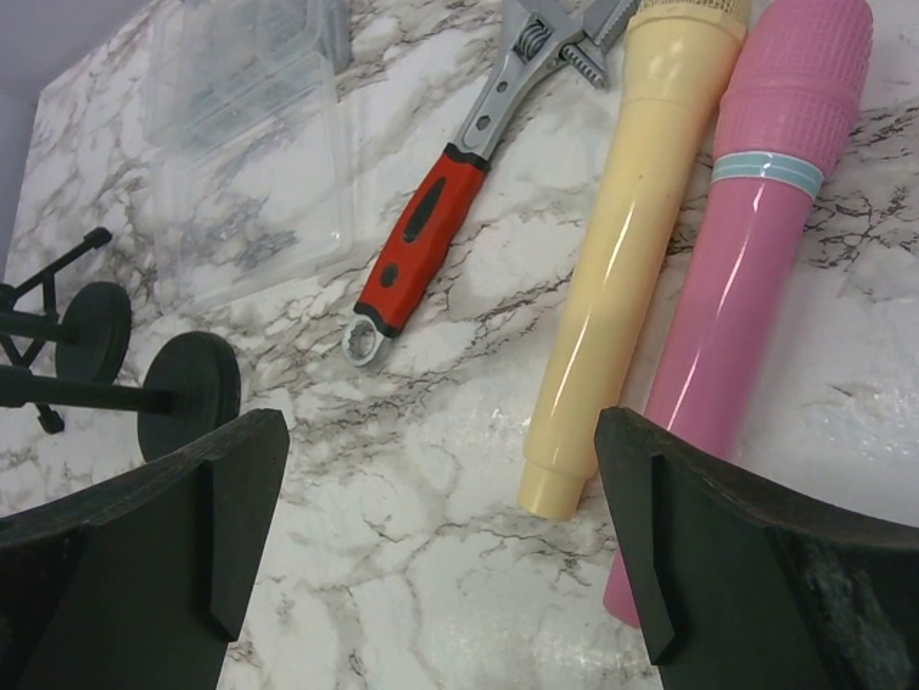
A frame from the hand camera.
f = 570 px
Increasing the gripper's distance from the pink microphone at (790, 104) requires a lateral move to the left.
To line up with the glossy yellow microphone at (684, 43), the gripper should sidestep right.
